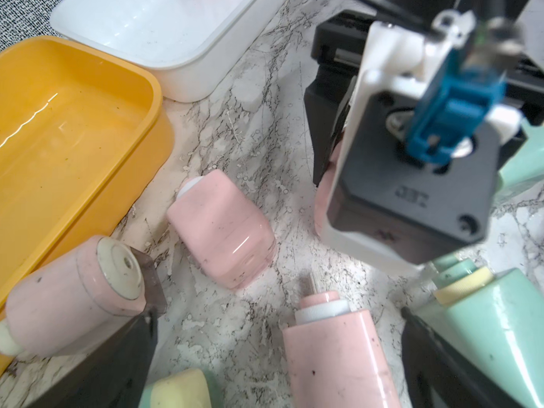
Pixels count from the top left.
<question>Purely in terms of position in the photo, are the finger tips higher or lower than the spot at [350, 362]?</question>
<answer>higher</answer>
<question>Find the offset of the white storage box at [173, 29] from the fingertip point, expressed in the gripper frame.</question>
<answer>left: 15.0 centimeters / up: 10.3 centimeters / forward: 39.4 centimeters</answer>
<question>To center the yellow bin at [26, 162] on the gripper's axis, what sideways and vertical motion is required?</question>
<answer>left: 29.1 centimeters / down: 3.3 centimeters</answer>
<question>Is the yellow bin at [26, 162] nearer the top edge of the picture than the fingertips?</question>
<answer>yes</answer>
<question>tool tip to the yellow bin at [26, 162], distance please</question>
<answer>36.7 centimeters</answer>
